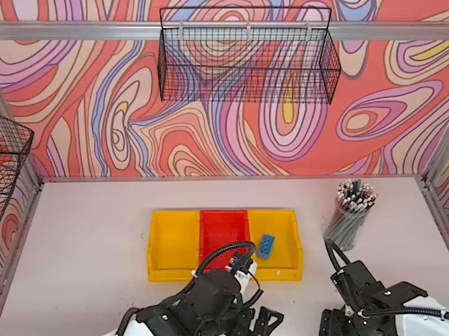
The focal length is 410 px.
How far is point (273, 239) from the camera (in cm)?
107.6
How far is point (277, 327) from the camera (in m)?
0.77
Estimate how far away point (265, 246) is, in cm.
105.5
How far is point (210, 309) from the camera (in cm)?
62.0
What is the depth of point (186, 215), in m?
1.05
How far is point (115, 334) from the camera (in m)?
0.54
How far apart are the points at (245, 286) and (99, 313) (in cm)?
25.9
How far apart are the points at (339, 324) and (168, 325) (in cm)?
37.1
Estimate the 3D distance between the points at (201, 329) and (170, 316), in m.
0.06
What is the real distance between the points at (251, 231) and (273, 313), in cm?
29.5
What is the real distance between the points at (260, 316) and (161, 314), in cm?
19.8
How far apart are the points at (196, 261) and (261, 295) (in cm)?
31.7
